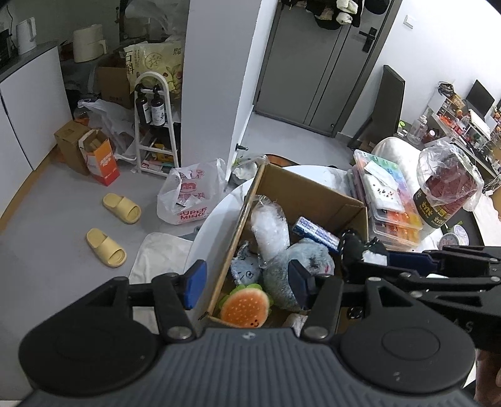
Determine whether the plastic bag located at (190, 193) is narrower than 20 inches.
Yes

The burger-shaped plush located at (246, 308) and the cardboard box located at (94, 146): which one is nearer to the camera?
The burger-shaped plush, I think.

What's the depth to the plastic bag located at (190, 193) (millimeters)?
Roughly 1058 millimeters.

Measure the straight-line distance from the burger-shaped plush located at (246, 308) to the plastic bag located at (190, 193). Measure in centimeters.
They're about 88.2 centimeters apart.

